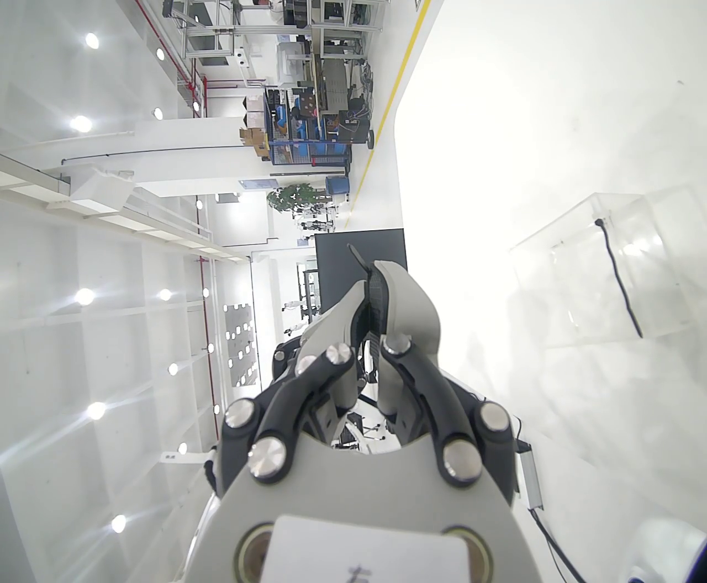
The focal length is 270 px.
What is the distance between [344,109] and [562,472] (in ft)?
14.164

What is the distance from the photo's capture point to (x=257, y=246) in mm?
6470

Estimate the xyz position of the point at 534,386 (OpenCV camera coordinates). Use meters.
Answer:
(0.187, 0.115, 0.282)

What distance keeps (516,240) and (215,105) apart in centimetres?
828.3

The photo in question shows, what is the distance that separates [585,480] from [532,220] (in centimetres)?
125.0

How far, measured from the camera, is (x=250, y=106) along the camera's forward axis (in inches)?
154.55

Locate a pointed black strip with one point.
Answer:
[358,256]

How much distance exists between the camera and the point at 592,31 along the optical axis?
0.597ft

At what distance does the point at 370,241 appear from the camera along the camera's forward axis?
1797 mm

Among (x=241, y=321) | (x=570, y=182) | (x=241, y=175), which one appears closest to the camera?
(x=570, y=182)

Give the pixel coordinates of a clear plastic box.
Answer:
(579, 266)

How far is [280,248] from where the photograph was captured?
652.7 centimetres

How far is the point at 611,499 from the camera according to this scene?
2.707 ft

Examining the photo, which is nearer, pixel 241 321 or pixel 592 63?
pixel 592 63

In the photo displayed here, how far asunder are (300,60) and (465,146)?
440.8 centimetres

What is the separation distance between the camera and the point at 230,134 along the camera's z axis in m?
4.220

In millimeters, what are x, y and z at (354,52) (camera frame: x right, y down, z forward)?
(-110, -3276, 3628)

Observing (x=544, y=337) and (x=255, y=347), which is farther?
(x=255, y=347)

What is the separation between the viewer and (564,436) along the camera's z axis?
24.4cm
